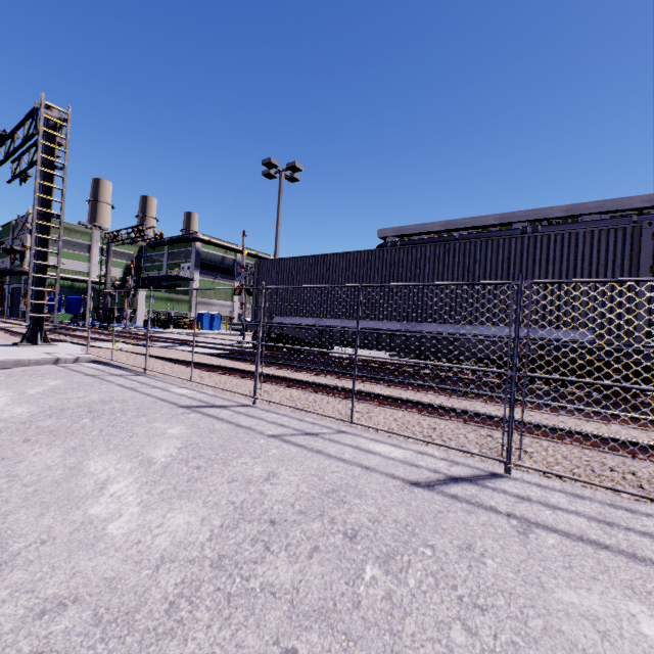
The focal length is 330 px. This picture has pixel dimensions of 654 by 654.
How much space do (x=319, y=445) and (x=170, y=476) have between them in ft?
5.75

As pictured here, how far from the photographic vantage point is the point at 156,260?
189 ft

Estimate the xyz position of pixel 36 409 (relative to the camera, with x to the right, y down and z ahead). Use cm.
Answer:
(-488, 138, 549)

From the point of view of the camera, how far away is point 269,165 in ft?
56.0

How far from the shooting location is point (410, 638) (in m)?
1.79

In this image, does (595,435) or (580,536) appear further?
(595,435)

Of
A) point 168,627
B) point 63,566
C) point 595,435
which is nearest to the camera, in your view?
point 168,627

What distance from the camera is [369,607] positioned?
1956 millimetres

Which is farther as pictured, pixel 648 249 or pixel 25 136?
pixel 25 136

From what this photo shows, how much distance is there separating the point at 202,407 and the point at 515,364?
15.9 feet

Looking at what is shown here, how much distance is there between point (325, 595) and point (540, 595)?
130 cm

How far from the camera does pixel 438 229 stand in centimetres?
2647

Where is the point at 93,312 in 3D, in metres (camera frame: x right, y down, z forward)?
(-37.24, -2.36, 52.16)

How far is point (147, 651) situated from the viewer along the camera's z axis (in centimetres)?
180

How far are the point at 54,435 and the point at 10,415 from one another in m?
1.56

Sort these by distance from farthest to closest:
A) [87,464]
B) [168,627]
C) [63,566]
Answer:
[87,464] → [63,566] → [168,627]

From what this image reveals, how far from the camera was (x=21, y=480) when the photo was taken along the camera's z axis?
3.49 metres

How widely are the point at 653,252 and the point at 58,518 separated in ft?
35.1

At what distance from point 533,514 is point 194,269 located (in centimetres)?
5368

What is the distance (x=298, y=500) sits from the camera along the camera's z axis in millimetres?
2861

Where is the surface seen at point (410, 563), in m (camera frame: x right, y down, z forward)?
(0.56, 1.58, 2.19)

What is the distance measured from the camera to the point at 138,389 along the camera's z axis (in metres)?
6.73

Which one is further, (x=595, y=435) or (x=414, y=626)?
(x=595, y=435)
